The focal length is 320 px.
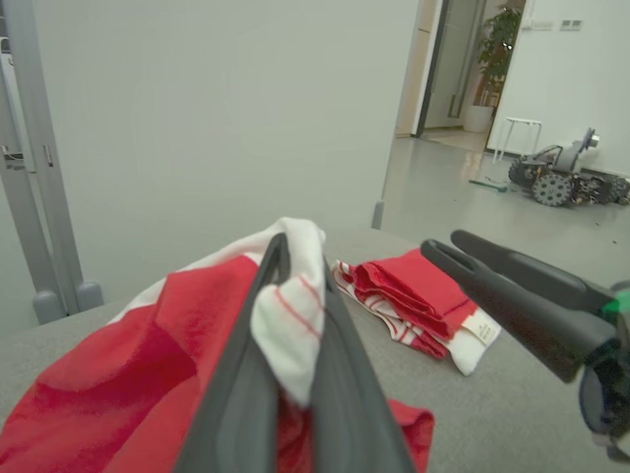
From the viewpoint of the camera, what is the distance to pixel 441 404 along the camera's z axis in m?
0.290

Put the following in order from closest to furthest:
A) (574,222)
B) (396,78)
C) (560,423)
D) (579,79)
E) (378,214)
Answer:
(560,423) < (396,78) < (378,214) < (574,222) < (579,79)

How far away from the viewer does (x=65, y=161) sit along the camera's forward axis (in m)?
0.489

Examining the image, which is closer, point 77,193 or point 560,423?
point 560,423

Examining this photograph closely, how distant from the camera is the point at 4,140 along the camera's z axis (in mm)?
427

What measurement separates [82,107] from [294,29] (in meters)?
0.476

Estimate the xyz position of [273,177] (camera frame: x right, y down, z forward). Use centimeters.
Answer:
(-10.6, -15.2, 81.7)

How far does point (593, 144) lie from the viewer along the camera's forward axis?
2.155m

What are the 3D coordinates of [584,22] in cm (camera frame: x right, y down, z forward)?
(212.9, -169.2, 256.7)

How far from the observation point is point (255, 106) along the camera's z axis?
704 millimetres

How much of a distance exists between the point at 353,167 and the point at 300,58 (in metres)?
0.383

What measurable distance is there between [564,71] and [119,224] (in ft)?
11.605

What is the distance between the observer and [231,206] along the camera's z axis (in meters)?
0.760

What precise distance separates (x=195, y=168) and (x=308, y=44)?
0.400 metres

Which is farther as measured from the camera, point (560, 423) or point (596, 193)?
point (596, 193)

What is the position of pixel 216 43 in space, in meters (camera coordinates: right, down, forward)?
(-0.189, -0.376, 0.591)

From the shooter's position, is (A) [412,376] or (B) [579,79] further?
(B) [579,79]

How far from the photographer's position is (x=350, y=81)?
0.880m

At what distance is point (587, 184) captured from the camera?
2217 millimetres

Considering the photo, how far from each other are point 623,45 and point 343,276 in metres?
3.406

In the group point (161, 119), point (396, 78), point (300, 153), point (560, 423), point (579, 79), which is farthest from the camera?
point (579, 79)

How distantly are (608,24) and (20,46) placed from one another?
363.8 cm

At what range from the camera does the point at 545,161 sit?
2279mm
